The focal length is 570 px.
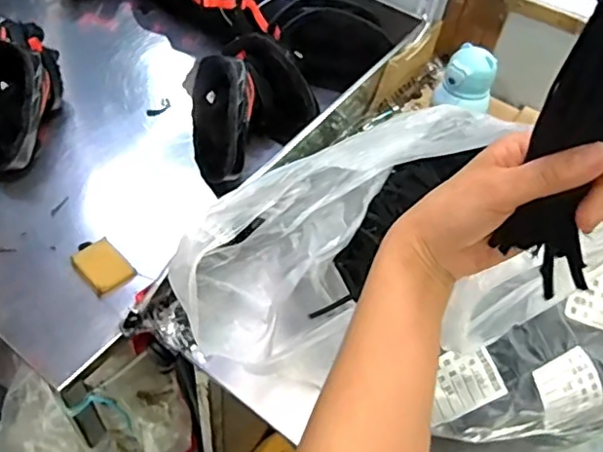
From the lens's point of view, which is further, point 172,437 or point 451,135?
point 172,437

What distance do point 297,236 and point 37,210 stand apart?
39.4 cm

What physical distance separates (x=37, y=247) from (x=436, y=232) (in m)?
0.57

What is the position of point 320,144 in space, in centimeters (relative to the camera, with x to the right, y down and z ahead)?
(3.0, -12.8, 90.4)

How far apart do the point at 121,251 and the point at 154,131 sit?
0.25 metres

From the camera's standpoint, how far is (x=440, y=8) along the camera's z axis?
3.236ft

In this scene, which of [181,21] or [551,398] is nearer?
[551,398]

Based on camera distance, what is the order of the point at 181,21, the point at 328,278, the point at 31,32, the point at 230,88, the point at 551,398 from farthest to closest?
the point at 181,21 → the point at 31,32 → the point at 230,88 → the point at 328,278 → the point at 551,398

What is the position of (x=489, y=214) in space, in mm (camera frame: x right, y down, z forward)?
(105, -6, 325)

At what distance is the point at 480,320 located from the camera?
0.52 metres

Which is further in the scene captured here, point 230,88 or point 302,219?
point 230,88

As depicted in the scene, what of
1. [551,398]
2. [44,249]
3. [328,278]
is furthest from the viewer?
[44,249]

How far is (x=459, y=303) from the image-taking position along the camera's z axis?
1.415ft

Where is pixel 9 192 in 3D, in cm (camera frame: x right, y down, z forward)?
(-40.9, -4.7, 78.0)

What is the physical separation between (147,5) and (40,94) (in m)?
0.40

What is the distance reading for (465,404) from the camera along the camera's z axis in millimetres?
530

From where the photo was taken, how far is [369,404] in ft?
1.05

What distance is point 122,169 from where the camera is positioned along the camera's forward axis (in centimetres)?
84.6

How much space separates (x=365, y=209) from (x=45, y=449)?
0.60 metres

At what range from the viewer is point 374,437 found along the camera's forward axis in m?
0.31

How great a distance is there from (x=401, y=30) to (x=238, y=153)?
43.1cm

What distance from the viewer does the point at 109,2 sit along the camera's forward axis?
3.807 feet

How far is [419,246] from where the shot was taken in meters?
0.35
